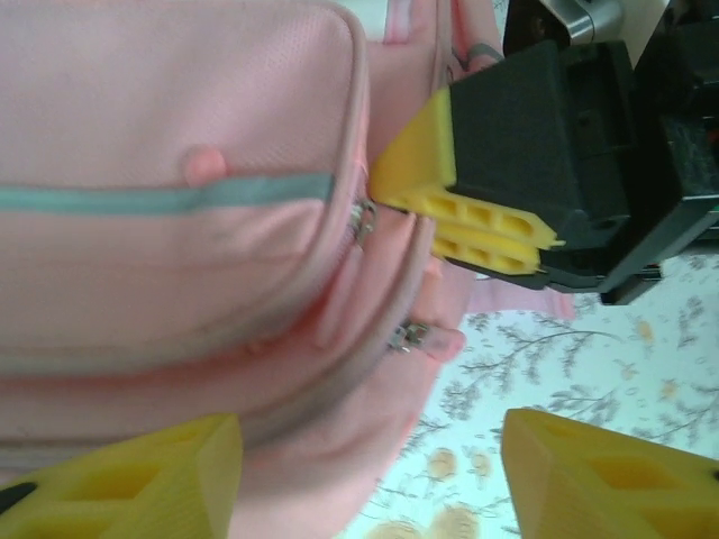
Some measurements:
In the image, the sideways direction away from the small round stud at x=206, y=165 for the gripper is right.
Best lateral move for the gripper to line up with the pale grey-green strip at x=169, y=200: left.
